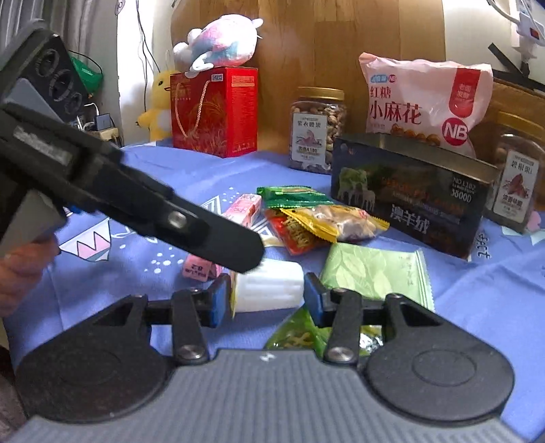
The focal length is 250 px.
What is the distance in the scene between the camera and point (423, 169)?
0.707 feet

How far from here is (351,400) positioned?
4.0 cm

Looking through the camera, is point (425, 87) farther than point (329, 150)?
No

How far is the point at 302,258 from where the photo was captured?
0.217 meters

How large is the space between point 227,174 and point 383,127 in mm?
274

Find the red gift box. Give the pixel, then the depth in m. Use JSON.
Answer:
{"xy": [214, 110], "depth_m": 0.497}

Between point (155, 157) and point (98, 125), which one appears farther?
point (98, 125)

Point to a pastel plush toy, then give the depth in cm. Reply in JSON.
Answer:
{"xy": [218, 39], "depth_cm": 40.7}

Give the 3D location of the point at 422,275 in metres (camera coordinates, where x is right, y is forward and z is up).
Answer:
(0.116, 0.159, -0.042)

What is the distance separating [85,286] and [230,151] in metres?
0.411

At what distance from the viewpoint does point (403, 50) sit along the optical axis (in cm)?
34.0

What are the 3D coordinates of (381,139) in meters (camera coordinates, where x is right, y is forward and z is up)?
(0.188, 0.370, 0.128)

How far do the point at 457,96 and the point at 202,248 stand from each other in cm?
42.1

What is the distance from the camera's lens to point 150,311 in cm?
8.1

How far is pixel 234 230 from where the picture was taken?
9.1cm

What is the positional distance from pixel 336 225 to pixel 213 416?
183 mm

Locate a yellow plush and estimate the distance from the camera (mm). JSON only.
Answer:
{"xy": [159, 105], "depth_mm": 605}

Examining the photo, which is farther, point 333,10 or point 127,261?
point 333,10

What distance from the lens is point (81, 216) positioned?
11.30 inches

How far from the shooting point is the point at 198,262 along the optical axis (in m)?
0.191
